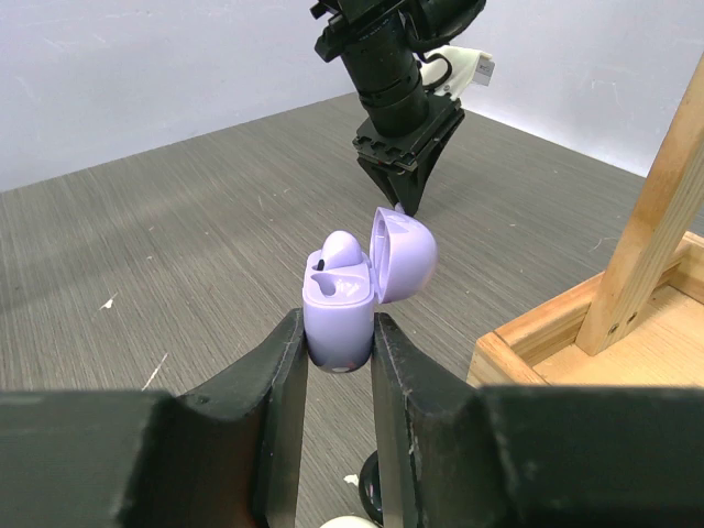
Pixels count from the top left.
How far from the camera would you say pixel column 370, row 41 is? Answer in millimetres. 329
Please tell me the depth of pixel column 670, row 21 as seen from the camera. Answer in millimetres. 478
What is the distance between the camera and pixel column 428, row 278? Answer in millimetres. 123
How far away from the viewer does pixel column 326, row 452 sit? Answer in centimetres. 28.2
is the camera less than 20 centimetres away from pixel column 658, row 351 No.
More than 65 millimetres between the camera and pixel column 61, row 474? No.
